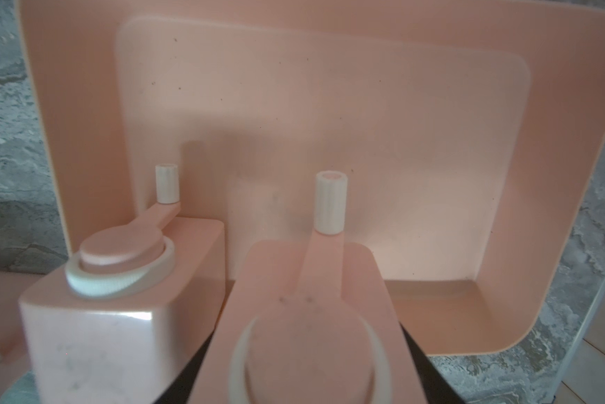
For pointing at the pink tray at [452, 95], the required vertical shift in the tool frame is up.
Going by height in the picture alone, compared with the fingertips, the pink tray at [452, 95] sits higher.
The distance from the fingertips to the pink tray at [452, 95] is 6.0 inches.
